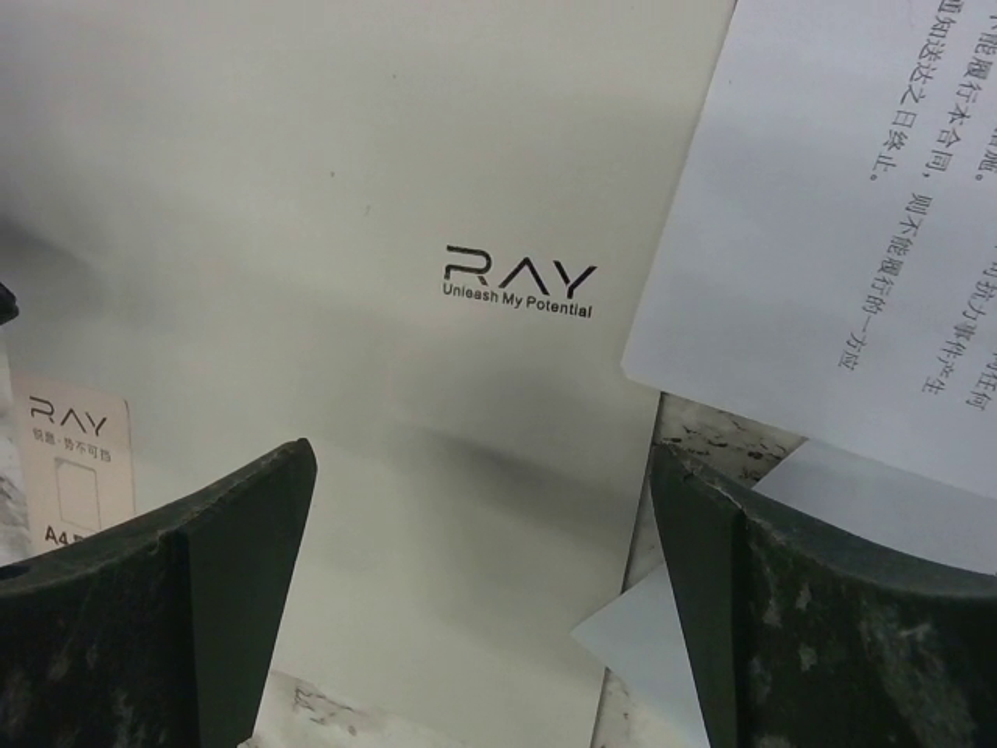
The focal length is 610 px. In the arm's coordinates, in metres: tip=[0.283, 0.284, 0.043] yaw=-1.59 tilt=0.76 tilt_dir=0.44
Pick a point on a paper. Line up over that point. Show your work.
Paper: pixel (818, 303)
Spot straight below the gripper: (512, 434)
Error right in the image ≈ 0.073 m
Error up in the image ≈ 0.037 m
Image right, in the arm's axes = (cos(yaw), sin(yaw)) = (cos(-1.59), sin(-1.59)) = (-0.019, -1.000)
Image up, in the arm's axes = (-sin(yaw), cos(yaw)) = (1.000, -0.019)
Move = error right × image right + error up × image up = 0.073 × (-0.019, -1.000) + 0.037 × (1.000, -0.019) = (0.036, -0.074) m
Goal = tip + move = (0.283, 0.284) + (0.036, -0.074) = (0.319, 0.210) m
Length of the move = √(0.036² + (-0.074)²) = 0.082 m
Lined up already (within 0.02 m)? 0.082 ≥ 0.02, so no
